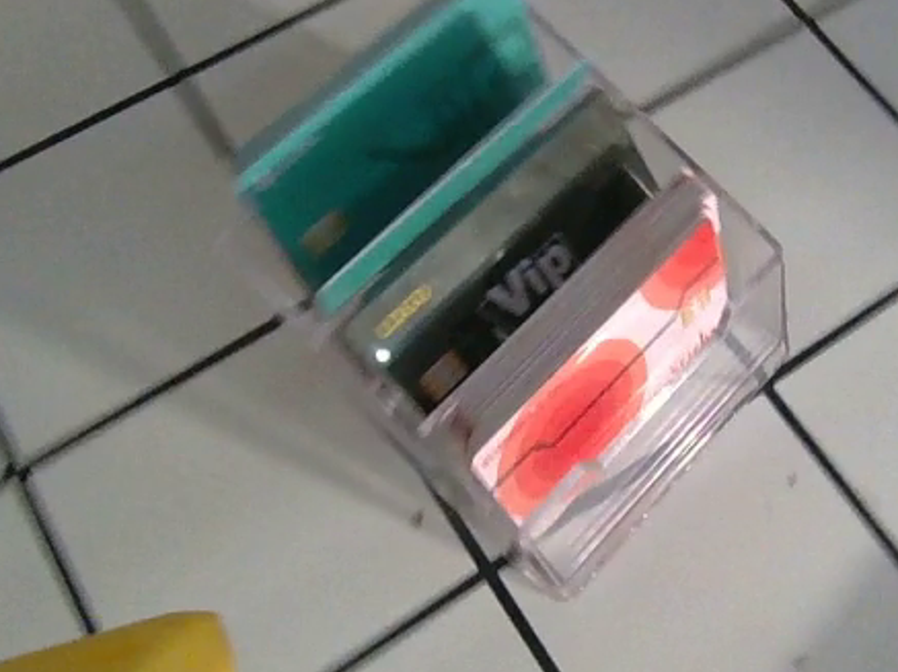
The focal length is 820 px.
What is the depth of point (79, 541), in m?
0.230
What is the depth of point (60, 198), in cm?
26.4
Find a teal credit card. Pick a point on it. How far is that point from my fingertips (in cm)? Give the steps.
Where the fingertips would meet: pixel (571, 656), depth ≈ 9.4 cm
Teal credit card: pixel (360, 151), depth ≈ 19.7 cm
Forward = object depth - fingertip depth = 19.7 - 9.4 = 10.3 cm
Right of the fingertips ≈ -5.0 cm
Down from the fingertips ≈ -8.5 cm
Distance = √(forward² + right² + down²) = √(10.3² + (-5.0)² + (-8.5)²) = 14.3 cm
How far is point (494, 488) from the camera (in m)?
0.193
